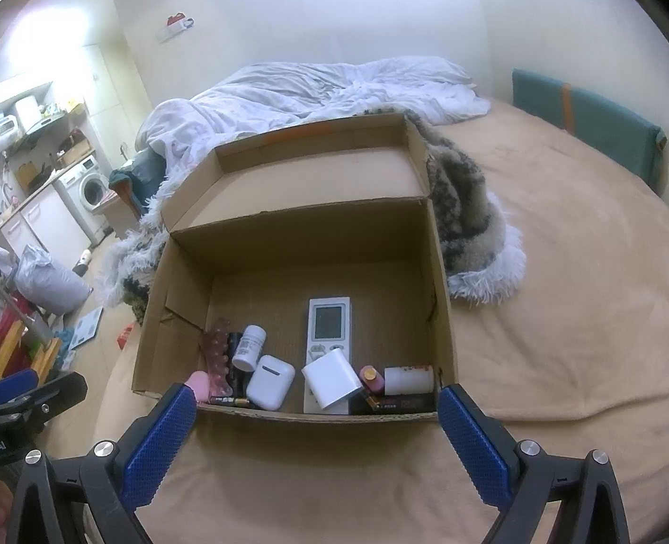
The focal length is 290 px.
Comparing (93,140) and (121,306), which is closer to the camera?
(121,306)

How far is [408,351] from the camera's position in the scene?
0.282m

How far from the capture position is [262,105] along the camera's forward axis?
1155mm

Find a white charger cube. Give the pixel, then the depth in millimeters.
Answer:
(333, 378), 238 millimeters

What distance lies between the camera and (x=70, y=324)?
1287 millimetres

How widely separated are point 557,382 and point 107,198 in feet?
4.064

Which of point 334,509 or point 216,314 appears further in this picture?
point 216,314

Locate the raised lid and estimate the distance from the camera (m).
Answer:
(321, 165), 0.349 m

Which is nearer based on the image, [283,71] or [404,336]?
[404,336]

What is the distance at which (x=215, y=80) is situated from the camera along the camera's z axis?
1349mm

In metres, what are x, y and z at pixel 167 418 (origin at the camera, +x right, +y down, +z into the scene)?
(-0.054, 0.046, 0.075)

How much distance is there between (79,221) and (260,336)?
289.3 cm

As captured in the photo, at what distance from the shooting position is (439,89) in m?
1.156

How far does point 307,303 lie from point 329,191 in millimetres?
130

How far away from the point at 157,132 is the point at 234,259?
1.728ft

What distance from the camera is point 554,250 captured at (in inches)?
14.09

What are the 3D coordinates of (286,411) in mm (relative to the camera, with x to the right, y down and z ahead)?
(-47, 139, 267)

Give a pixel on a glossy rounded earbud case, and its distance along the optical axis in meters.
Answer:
(270, 382), 0.276 meters

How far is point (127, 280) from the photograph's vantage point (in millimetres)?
366

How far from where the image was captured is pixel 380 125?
367mm

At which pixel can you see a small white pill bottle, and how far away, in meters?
[250,348], 0.289 meters

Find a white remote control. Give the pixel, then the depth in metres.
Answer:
[328, 331], 0.290 metres

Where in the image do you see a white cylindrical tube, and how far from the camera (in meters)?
[409,379], 0.247 meters
